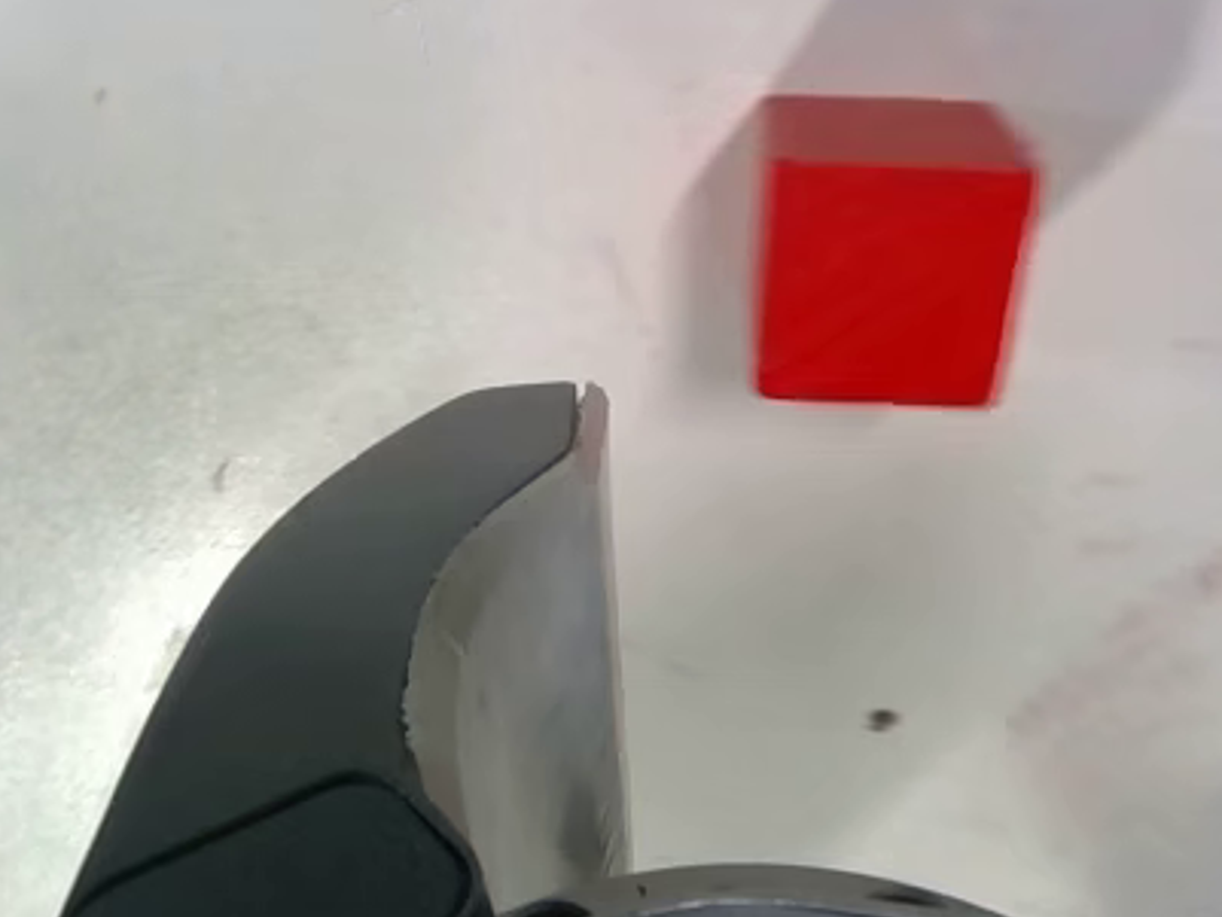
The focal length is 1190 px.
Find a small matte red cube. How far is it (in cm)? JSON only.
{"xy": [894, 196], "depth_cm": 17.3}
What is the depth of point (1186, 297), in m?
0.219
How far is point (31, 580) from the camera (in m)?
0.285
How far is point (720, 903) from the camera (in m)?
0.062
